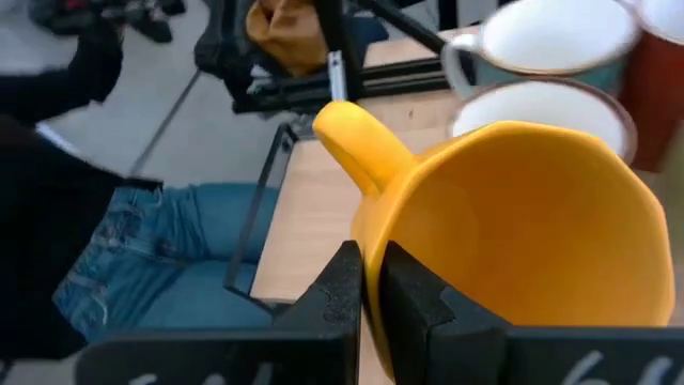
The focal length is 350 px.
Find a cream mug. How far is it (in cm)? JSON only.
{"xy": [545, 37], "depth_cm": 23.6}
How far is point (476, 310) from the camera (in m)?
0.063
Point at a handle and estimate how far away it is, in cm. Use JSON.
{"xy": [464, 42], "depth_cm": 28.8}
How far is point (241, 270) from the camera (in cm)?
32.8
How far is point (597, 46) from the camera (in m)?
0.217
